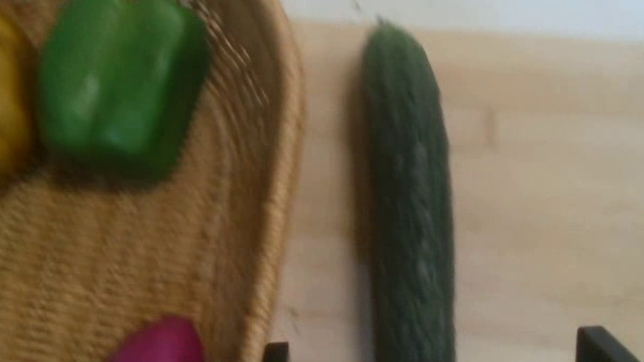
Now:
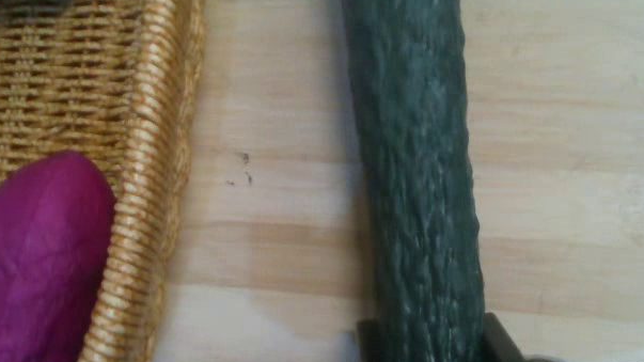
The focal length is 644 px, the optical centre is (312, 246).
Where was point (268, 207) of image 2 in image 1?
[310, 354]
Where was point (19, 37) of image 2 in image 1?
[117, 203]
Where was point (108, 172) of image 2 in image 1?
[185, 317]
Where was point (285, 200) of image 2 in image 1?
[323, 349]
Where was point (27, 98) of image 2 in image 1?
[122, 253]
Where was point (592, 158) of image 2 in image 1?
[547, 337]
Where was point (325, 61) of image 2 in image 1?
[356, 245]
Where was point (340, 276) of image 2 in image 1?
out of view
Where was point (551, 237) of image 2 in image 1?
out of view
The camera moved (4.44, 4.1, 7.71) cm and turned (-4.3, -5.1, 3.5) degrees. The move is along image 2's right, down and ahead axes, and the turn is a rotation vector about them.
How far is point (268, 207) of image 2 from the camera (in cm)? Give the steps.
Same point in image 1: (310, 354)
Lens distortion: small
With the camera's turn undone = (310, 354) rotated by (4.3, 5.1, -3.5) degrees = (372, 303)
Parallax in x = 372 - 268 = 104 px
Pixels from centre = 372 - 312 = 60 px
Depth = (focal length · move right - pixels from centre · move ahead) / parallax = (644 · 4.44 - 60 · 7.71) / 104 = (2859.36 - 462.6) / 104 = 2396.76 / 104 = 23.0 cm
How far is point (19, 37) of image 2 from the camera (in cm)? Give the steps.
Same point in image 1: (117, 203)
Lens distortion: small
With the camera's turn undone = (117, 203) rotated by (4.3, 5.1, -3.5) degrees = (173, 166)
Parallax in x = 173 - 19 = 154 px
Pixels from centre = 173 - 312 = -139 px
Depth = (focal length · move right - pixels from centre · move ahead) / parallax = (644 · 4.44 - (-139) · 7.71) / 154 = (2859.36 - (-1071.69)) / 154 = 3931.05 / 154 = 25.5 cm
